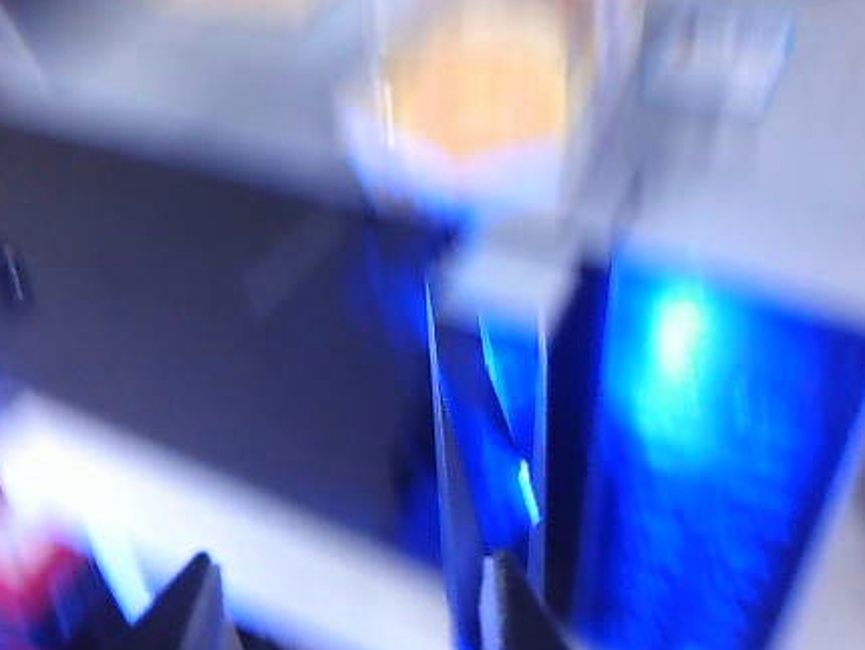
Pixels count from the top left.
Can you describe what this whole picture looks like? It is a very blurry close-up, with a broad dark grey surface on the left and a vivid blue area with a bright cyan glow on the right. A pale shape with a rounded orange patch sits near the top centre, and whitish surfaces surround the darker parts. Two dark pointed tips poke in from the bottom edge.
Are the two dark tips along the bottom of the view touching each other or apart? Spread apart
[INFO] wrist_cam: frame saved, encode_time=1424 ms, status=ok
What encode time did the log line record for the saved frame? 1424 ms
Left of the end effector or right of it, where's the point at (x=477, y=91)? Return JSON. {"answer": "right"}
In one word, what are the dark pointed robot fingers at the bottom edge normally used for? Grasping
